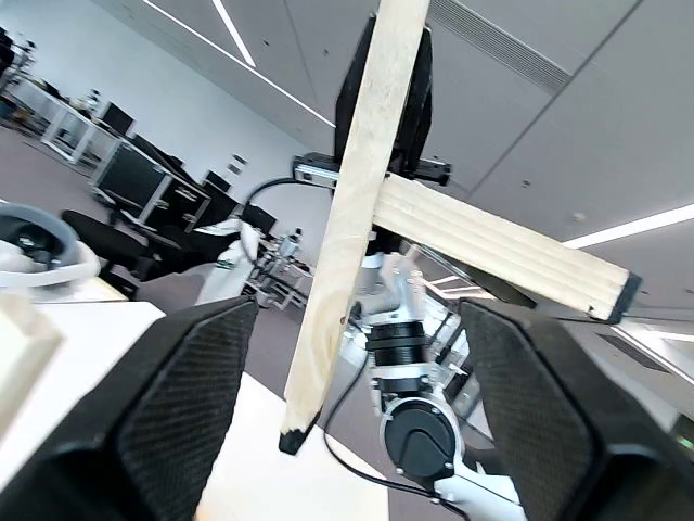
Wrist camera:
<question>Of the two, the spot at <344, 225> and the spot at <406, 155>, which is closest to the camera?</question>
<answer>the spot at <344, 225></answer>
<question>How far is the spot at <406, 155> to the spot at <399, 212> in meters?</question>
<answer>0.069 metres</answer>
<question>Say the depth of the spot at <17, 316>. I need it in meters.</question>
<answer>0.145 metres</answer>
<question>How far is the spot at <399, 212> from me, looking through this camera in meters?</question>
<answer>0.176 metres</answer>
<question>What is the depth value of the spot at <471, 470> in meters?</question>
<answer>0.311 metres</answer>
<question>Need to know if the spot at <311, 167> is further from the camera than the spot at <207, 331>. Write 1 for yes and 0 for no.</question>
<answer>1</answer>
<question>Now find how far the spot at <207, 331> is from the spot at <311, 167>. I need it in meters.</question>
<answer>0.158 metres</answer>
